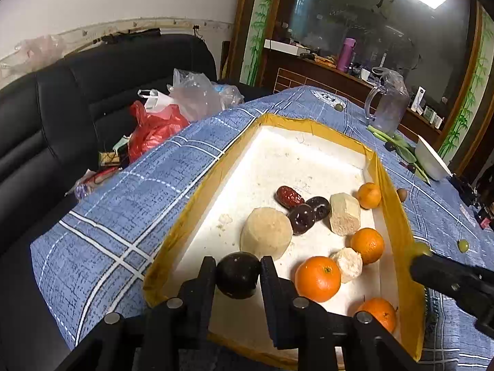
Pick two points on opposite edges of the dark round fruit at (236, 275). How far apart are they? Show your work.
Real span ≈ 2.8 cm
Edge pixels: (231, 298), (243, 251)
Span in pixels = √((243 - 231)² + (298 - 251)²) = 49 px
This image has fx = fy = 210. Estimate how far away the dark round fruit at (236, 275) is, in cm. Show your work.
Depth = focal length · real span / span in pixels = 210 · 2.8 / 49 = 12.0 cm
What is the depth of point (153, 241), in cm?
14.5
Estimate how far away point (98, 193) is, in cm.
17.4
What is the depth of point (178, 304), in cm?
7.7
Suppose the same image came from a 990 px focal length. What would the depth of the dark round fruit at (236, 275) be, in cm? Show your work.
Depth = focal length · real span / span in pixels = 990 · 2.8 / 49 = 56.6 cm
